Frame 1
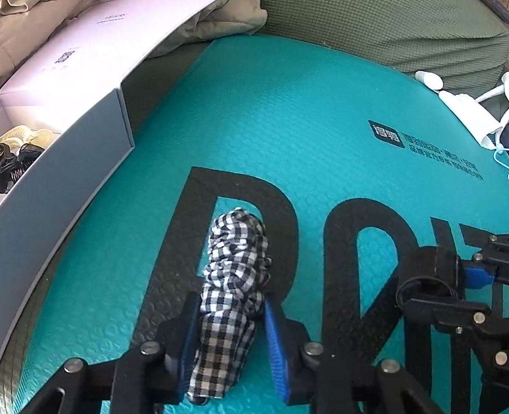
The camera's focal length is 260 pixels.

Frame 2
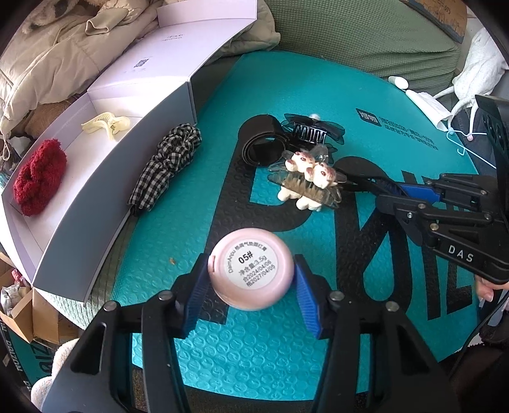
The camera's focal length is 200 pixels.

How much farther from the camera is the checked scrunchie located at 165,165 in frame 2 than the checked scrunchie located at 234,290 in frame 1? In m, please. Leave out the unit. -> 0.044
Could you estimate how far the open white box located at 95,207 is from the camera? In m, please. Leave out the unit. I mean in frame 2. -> 0.107
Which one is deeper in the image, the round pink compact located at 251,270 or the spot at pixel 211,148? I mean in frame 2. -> spot at pixel 211,148
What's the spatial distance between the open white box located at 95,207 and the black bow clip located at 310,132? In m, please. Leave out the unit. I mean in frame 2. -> 0.189
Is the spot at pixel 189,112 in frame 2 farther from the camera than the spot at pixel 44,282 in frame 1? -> yes
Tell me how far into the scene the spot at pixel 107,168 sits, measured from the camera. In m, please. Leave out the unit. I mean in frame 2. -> 0.110
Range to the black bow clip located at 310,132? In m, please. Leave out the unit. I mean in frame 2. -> 0.167
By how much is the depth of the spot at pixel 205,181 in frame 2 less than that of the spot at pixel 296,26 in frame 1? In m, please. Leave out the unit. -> 0.308
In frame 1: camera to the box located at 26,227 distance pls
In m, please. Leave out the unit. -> 0.101
